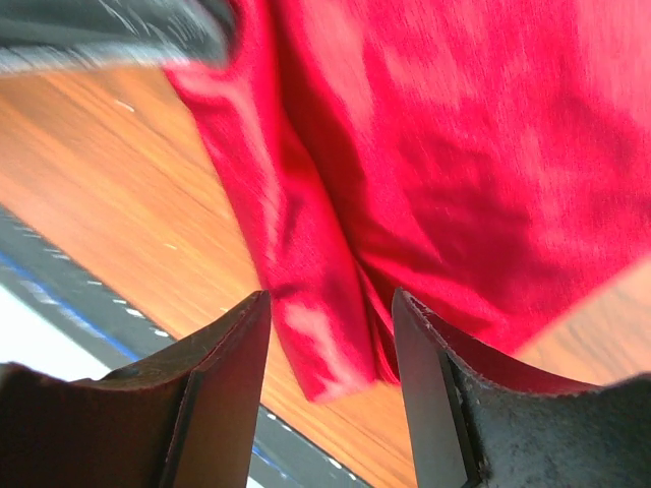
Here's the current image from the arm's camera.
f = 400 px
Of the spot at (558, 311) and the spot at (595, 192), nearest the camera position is the spot at (595, 192).
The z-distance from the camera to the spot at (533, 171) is 0.125 m.
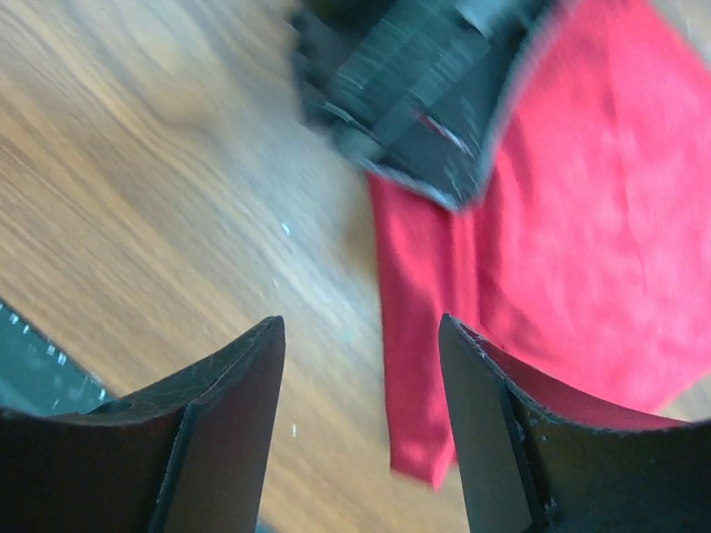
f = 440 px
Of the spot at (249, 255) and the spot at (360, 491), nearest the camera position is the spot at (249, 255).
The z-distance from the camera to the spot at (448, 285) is 0.220 m.
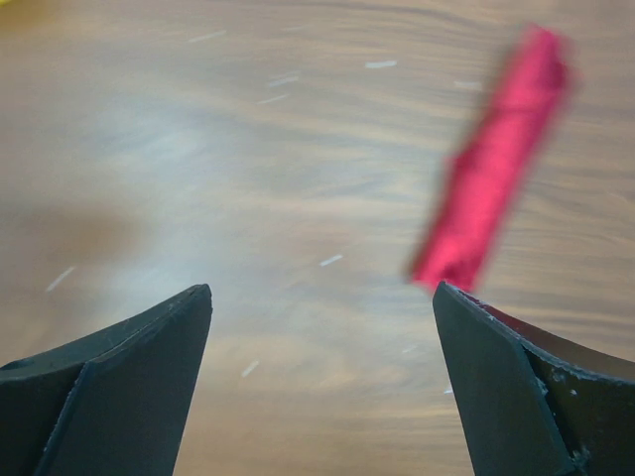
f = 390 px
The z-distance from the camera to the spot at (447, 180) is 0.386 m.
